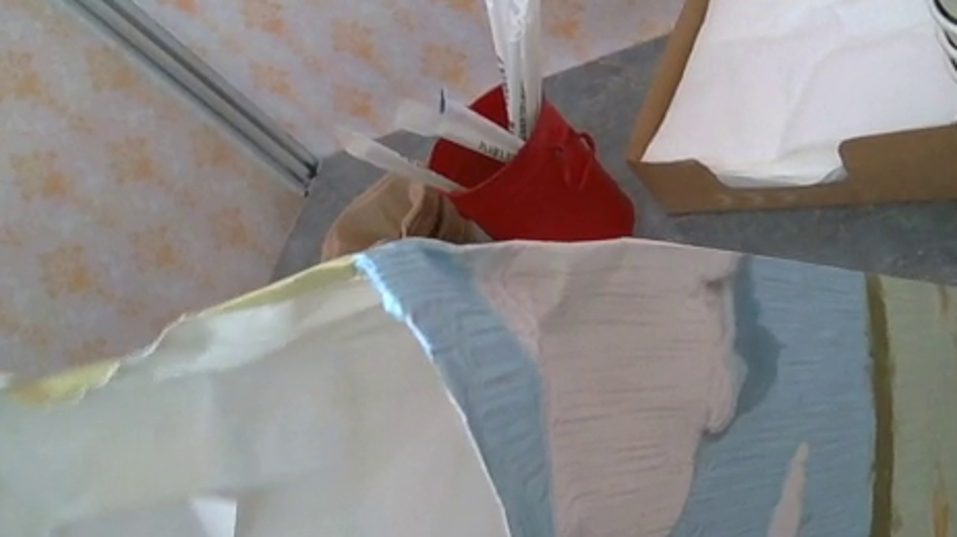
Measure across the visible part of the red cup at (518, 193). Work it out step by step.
True size ≈ 9.6 cm
Endpoints: (463, 214), (599, 164)
Apparent size = √((599 − 463)² + (214 − 164)²) = 145 px
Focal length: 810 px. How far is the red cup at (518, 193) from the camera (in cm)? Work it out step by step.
Distance = focal length × true size ÷ apparent size = 810 × 9.6 ÷ 145 = 53.6 cm
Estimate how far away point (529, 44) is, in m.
0.457
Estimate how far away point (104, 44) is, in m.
0.841
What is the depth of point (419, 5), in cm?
74.5
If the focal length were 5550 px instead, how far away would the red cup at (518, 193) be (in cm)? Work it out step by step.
Distance = focal length × true size ÷ apparent size = 5550 × 9.6 ÷ 145 = 367.4 cm
